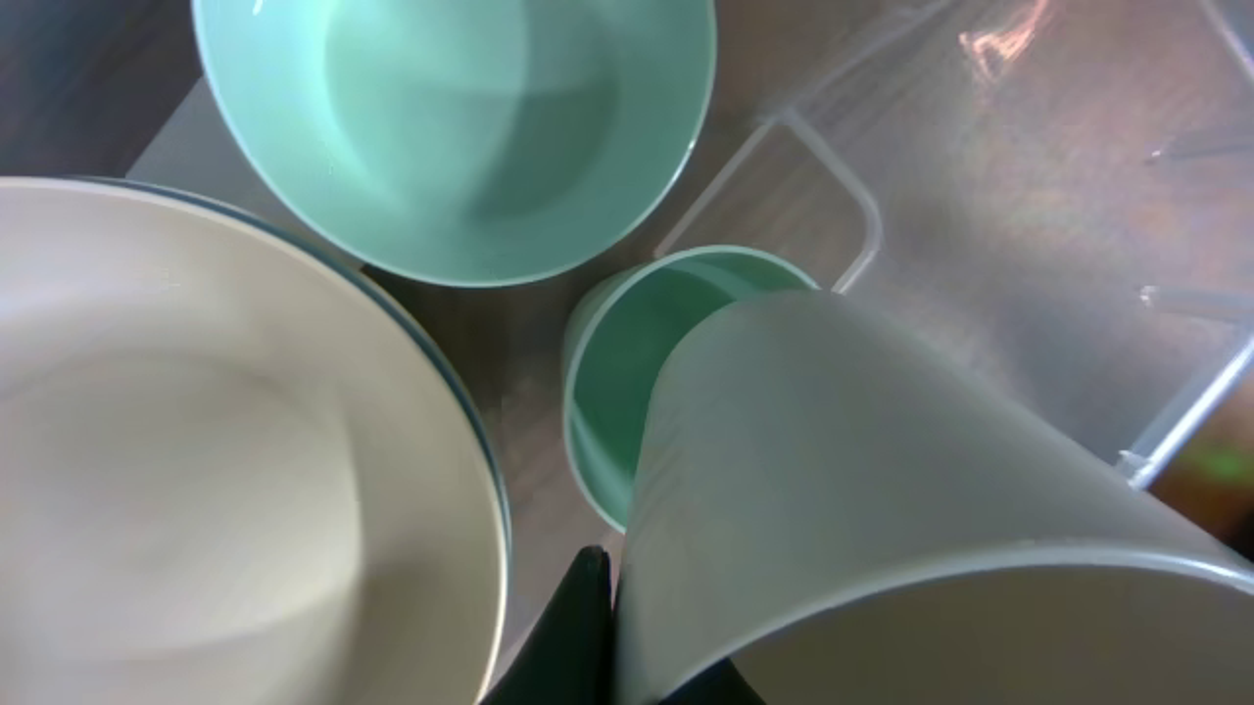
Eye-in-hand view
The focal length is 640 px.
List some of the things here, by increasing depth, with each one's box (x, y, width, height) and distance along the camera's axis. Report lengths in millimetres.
1. mint green bowl: [192, 0, 523, 286]; 198 mm
2. white bowl: [0, 178, 507, 527]; 201 mm
3. clear plastic container: [654, 0, 600, 486]; 272 mm

